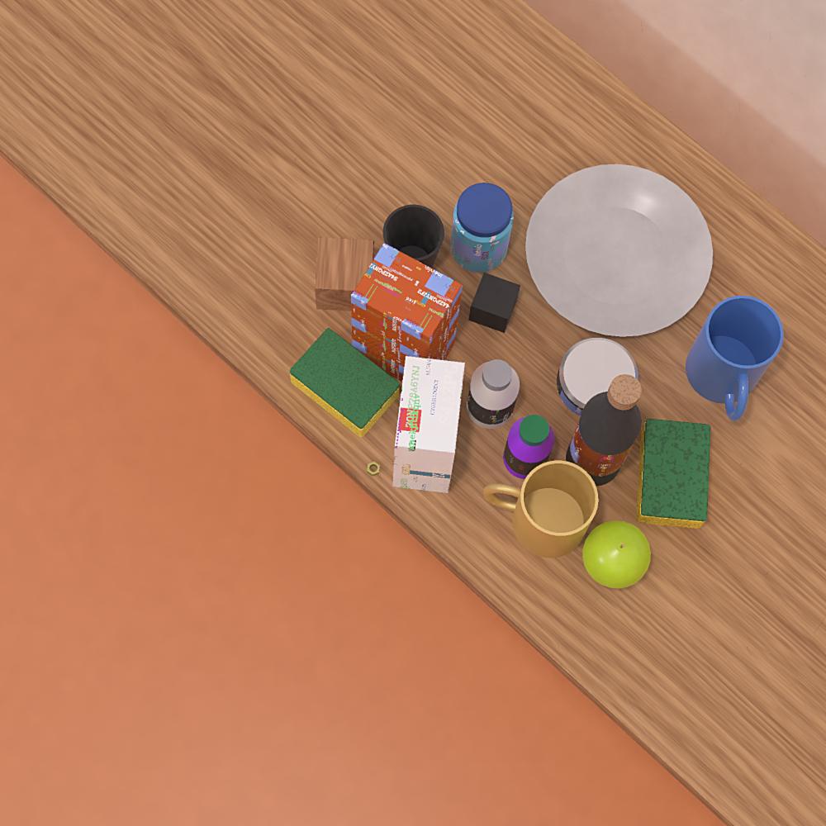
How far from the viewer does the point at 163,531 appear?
2.60 metres

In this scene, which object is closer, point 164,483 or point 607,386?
point 607,386

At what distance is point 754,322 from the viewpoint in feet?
5.68

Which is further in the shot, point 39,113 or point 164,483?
point 164,483

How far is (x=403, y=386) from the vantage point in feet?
5.28

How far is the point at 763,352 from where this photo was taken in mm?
1747

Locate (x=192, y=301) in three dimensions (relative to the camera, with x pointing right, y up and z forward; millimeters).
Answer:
(-243, 122, 1792)

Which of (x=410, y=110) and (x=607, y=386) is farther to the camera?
(x=410, y=110)

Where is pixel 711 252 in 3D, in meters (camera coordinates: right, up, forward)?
(0.331, 0.178, 1.803)

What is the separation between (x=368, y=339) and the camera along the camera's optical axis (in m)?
1.71

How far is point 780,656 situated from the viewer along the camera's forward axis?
1686 millimetres

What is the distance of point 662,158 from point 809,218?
281 millimetres

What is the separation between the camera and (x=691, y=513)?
169.3 centimetres

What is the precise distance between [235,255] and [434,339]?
11.88 inches

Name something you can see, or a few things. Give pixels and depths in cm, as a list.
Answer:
- plate (619, 250): 182.0 cm
- sponge (673, 473): 170.6 cm

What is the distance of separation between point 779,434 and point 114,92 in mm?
845

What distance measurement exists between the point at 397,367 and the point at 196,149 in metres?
0.36

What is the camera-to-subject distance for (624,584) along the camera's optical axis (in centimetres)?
166.4
